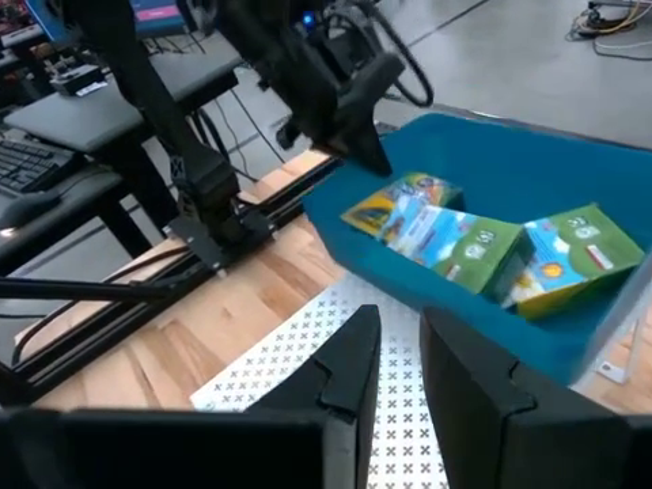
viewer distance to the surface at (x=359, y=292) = 41 cm.
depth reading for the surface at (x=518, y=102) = 265 cm.
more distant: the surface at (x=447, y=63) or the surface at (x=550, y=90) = The surface at (x=447, y=63).
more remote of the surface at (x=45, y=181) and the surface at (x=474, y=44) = The surface at (x=474, y=44).
